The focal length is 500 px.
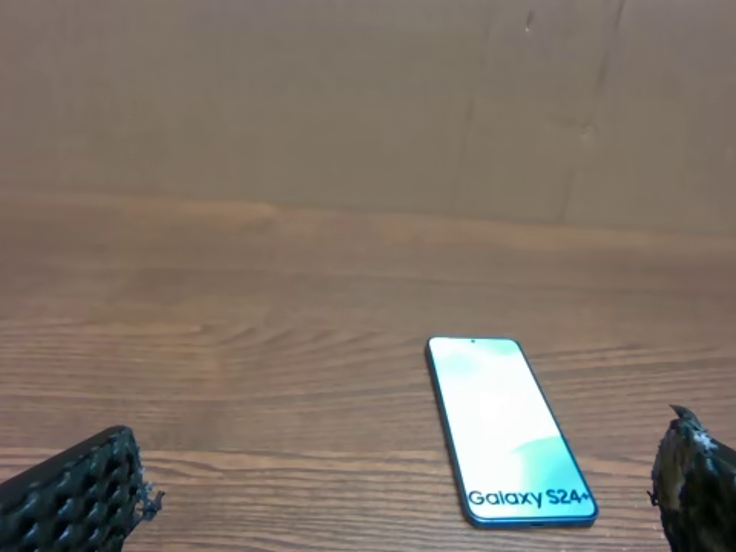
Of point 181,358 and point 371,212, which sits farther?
point 371,212

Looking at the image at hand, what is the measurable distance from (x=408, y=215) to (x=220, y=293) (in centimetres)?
26.6

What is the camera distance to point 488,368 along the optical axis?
364 millimetres

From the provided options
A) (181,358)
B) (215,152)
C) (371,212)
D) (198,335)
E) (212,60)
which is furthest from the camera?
(371,212)

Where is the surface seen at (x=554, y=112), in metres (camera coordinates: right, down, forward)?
(0.216, -0.190, 0.570)

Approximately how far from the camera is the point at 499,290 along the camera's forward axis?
0.477 meters

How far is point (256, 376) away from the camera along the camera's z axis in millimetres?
349

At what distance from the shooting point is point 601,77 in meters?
0.555

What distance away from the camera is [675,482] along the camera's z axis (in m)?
0.083

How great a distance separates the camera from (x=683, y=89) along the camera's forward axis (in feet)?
1.860

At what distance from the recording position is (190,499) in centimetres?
26.6

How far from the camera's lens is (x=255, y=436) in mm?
305

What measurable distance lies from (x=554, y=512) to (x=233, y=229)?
40.8 centimetres

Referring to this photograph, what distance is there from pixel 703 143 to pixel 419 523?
591mm

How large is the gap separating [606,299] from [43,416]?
1.538 ft

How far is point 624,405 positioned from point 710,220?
1.440 ft

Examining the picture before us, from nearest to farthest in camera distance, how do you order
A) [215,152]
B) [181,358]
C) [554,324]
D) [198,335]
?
[181,358] → [198,335] → [554,324] → [215,152]

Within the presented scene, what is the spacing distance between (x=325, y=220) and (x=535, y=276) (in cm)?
24.2

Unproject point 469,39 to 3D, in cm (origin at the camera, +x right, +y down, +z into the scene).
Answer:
(10.9, -25.4, 52.9)

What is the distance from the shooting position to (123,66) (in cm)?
52.2

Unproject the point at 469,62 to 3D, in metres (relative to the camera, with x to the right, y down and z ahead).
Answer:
(0.111, -0.234, 0.540)

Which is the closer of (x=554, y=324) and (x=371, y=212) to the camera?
(x=554, y=324)

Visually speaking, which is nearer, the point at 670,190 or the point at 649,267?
the point at 649,267
